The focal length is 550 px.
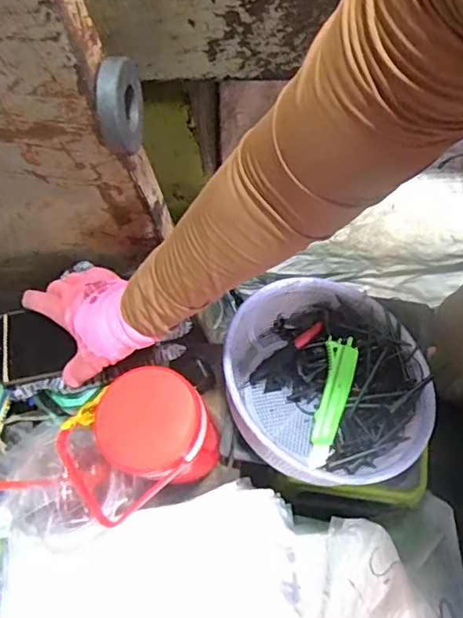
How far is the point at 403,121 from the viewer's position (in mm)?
259

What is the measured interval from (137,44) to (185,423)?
398mm

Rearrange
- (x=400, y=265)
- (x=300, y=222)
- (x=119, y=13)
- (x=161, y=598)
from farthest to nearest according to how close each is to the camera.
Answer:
(x=400, y=265) > (x=161, y=598) > (x=119, y=13) > (x=300, y=222)

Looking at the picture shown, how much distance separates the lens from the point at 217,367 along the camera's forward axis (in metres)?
0.777

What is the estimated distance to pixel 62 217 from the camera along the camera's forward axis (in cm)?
55.3

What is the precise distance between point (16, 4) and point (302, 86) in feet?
0.551

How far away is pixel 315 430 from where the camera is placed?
673 mm

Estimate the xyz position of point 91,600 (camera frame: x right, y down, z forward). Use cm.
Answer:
(-14.0, 29.8, 61.2)

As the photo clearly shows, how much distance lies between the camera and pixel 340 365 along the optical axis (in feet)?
2.288

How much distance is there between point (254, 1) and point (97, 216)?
0.264m

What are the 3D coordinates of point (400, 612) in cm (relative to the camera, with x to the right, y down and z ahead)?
(24.1, 42.5, 78.8)

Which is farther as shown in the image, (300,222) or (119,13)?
(119,13)

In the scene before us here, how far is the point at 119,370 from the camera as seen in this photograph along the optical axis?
595 mm

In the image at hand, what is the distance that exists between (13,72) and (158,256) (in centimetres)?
17.6

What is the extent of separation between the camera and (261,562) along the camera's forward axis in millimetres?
665

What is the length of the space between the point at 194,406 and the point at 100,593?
0.224m

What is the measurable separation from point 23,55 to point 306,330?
0.495 meters

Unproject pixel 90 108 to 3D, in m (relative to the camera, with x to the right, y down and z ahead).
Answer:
(-0.096, -0.140, 0.382)

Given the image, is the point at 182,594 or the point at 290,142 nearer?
the point at 290,142

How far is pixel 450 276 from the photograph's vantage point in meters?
1.010

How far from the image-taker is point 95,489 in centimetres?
67.7

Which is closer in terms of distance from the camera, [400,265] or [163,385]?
[163,385]

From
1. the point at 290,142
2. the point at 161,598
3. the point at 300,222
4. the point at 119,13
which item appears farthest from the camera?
the point at 161,598
